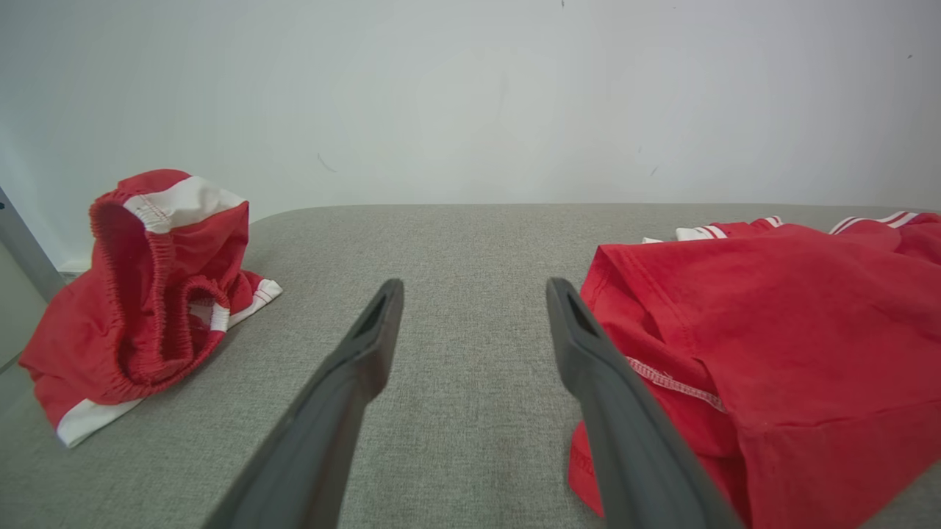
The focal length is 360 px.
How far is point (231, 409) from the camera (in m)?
0.204
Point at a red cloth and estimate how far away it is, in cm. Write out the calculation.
Pixel: (135, 322)
Opposite edges: (95, 242), (192, 370)
Size in pixels = √((192 − 95)² + (370 − 242)²) = 161 px
Real size ≈ 9.1 cm
Depth = focal length × real size ÷ size in pixels = 360 × 9.1 ÷ 161 = 20.3 cm
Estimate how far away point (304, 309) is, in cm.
27.3
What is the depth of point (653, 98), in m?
0.512
